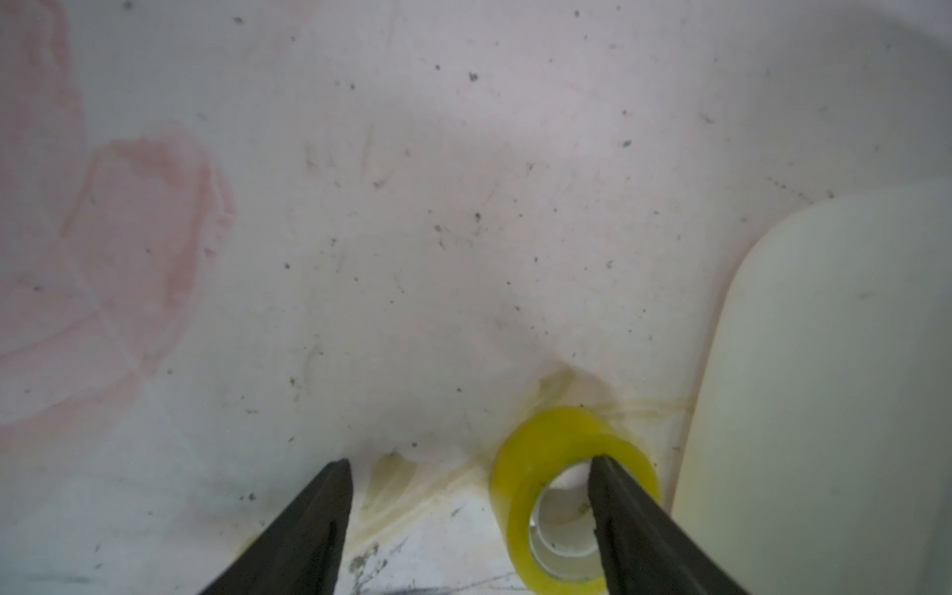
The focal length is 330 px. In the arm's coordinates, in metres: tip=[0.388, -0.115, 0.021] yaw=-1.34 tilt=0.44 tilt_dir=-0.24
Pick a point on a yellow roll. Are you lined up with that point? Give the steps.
Yellow roll: pixel (563, 437)
Where the gripper would land: (465, 460)
Error right in the image ≈ 0.029 m
Error up in the image ≈ 0.009 m
Image right, in the arm's axes = (cos(yaw), sin(yaw)) = (cos(-1.34), sin(-1.34)) = (0.229, -0.973)
Image up, in the arm's axes = (-sin(yaw), cos(yaw)) = (0.973, 0.229)
Move = error right × image right + error up × image up = 0.029 × (0.229, -0.973) + 0.009 × (0.973, 0.229) = (0.015, -0.026) m
Target = tip + move = (0.388, -0.115) + (0.015, -0.026) = (0.403, -0.141) m
Length of the move = √(0.015² + (-0.026)²) = 0.030 m
Lined up (within 0.02 m)? 0.030 ≥ 0.02, so no
